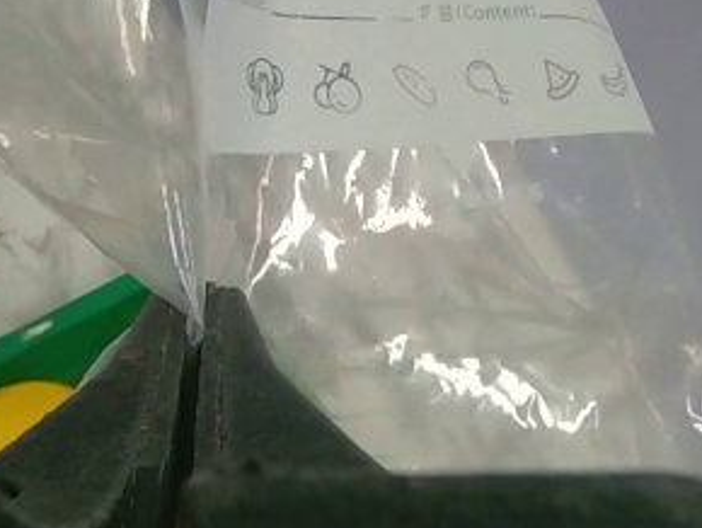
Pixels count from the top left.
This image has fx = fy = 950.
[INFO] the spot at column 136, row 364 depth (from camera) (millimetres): 107
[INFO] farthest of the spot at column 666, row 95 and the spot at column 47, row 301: spot at column 666, row 95
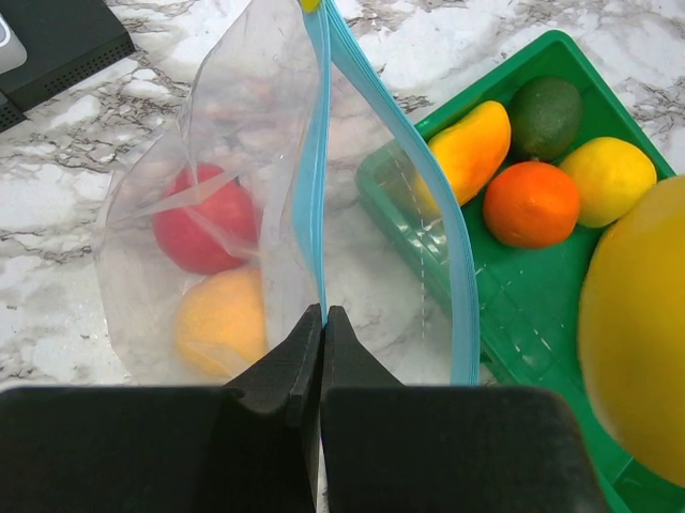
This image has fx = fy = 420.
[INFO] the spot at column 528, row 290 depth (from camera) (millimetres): 387
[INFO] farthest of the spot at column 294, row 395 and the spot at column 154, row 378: spot at column 154, row 378
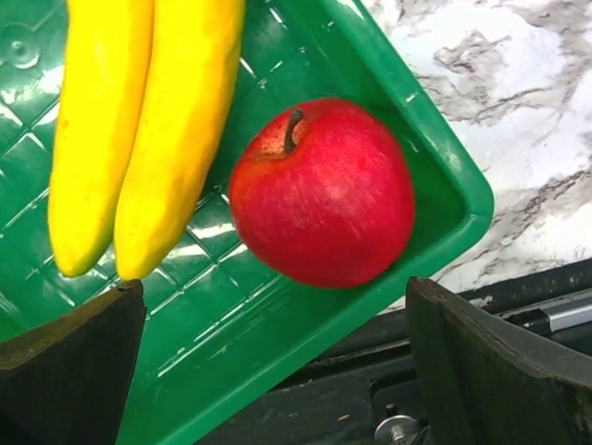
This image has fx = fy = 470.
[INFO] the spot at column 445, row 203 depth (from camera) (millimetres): 199
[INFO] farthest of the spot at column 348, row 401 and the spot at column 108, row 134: spot at column 348, row 401
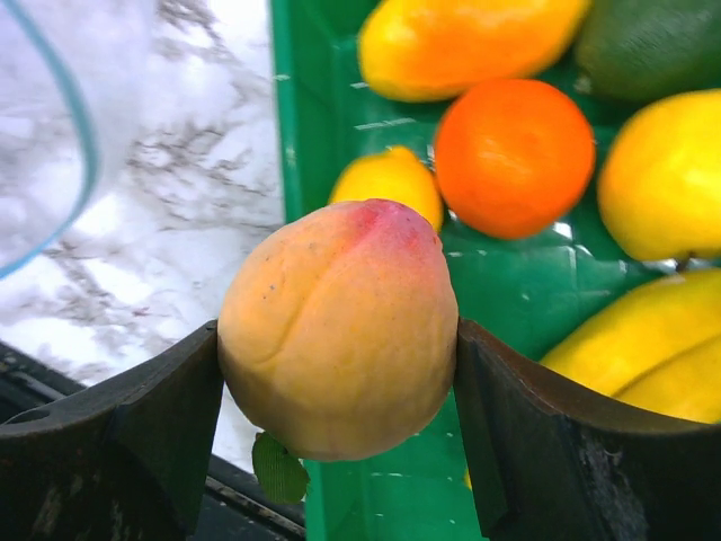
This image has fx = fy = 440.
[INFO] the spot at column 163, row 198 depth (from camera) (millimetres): 326
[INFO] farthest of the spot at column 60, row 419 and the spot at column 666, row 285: spot at column 666, row 285
